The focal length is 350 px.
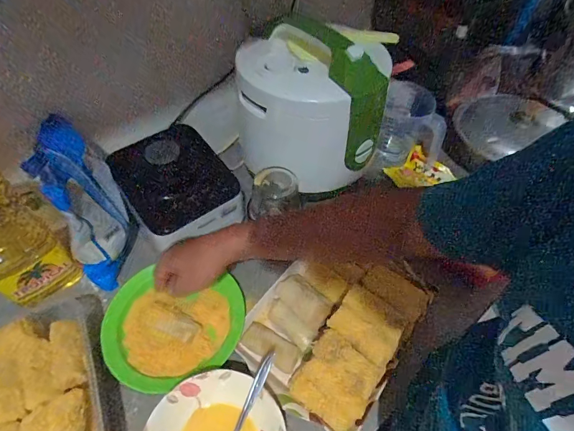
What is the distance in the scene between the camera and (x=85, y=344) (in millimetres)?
459

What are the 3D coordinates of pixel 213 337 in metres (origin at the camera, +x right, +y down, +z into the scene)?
(-0.111, 0.185, 0.525)

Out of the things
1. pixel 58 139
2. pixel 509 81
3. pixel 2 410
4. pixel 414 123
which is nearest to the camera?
pixel 2 410

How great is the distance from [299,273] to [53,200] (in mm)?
362

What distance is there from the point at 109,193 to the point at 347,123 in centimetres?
39.1

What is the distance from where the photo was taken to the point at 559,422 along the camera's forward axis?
0.193 metres

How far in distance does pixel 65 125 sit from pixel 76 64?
181 mm

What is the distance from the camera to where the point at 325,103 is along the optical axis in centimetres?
50.1

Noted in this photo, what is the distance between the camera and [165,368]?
0.494m

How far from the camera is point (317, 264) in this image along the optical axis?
1.886 ft

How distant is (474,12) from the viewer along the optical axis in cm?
58.0

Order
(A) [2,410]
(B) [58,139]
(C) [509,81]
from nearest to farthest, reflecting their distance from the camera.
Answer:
(A) [2,410], (B) [58,139], (C) [509,81]

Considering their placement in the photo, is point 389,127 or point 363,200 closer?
point 363,200

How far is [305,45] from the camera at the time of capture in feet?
1.797

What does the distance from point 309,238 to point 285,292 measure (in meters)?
0.097

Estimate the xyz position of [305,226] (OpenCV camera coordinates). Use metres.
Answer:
(0.030, 0.018, 0.573)

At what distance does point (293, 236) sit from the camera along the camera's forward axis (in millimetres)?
578

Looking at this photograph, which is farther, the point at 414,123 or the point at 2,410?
the point at 414,123

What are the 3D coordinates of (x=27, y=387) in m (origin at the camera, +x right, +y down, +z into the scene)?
(-0.313, 0.207, 0.419)

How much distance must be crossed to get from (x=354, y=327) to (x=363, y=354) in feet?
0.115

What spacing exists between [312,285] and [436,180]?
1.218 feet

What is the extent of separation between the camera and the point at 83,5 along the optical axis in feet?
1.779

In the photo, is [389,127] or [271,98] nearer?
[271,98]
